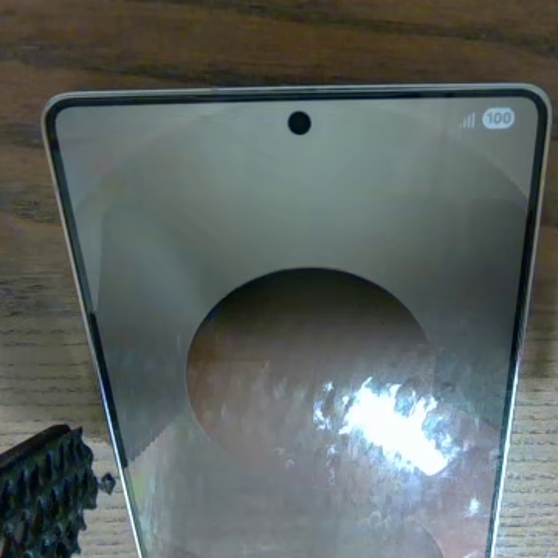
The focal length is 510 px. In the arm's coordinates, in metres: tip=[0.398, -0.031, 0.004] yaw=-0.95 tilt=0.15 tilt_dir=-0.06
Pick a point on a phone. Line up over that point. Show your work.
Phone: at (303, 219)
Going straight down, the gripper lands at: (332, 435)
Error right in the image ≈ -0.005 m
Error up in the image ≈ 0.044 m
Image right, in the arm's axes = (cos(yaw), sin(yaw)) = (cos(-0.95), sin(-0.95)) = (0.582, -0.813)
Image up, in the arm's axes = (-sin(yaw), cos(yaw)) = (0.813, 0.582)
Move = error right × image right + error up × image up = -0.005 × (0.582, -0.813) + 0.044 × (0.813, 0.582) = (0.033, 0.030) m
Target = tip + move = (0.398, -0.031) + (0.033, 0.030) = (0.431, -0.001) m
Distance to move = √(0.033² + 0.030²) = 0.045 m
Already lined up (within 0.02 m)? 0.045 ≥ 0.02, so no
